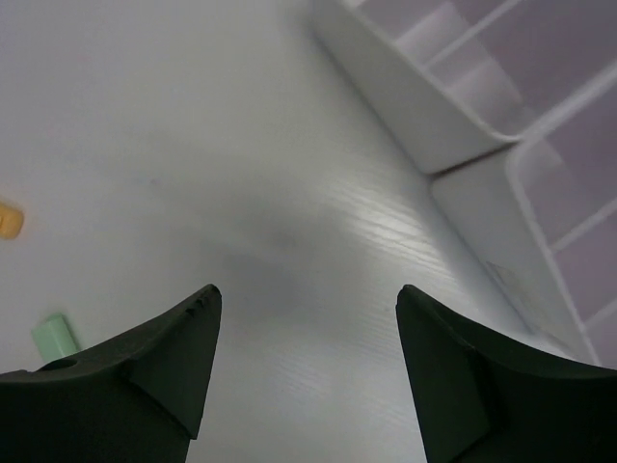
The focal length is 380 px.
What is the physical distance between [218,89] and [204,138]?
0.038 metres

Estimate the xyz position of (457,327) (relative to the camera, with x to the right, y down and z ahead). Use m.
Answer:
(0.037, 0.024, 0.097)

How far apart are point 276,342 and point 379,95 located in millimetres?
189

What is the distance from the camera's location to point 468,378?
0.269 feet

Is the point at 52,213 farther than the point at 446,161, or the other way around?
the point at 52,213

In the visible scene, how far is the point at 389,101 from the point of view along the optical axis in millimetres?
225

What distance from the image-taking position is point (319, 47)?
27.6cm

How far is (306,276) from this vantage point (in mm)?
283

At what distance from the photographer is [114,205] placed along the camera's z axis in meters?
0.289

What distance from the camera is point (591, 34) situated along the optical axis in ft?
0.600

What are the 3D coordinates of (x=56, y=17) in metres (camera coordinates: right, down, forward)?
(-0.196, -0.165, 0.287)

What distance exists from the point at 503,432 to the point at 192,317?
84 millimetres

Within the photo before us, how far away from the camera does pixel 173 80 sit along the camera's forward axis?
283mm

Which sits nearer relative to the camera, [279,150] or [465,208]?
[465,208]

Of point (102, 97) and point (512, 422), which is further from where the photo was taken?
point (102, 97)

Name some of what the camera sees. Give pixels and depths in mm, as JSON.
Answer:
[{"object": "green eraser", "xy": [57, 336], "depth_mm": 285}, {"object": "white organizer", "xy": [424, 107], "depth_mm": 186}]

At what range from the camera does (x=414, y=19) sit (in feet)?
0.891

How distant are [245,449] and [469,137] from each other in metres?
0.271
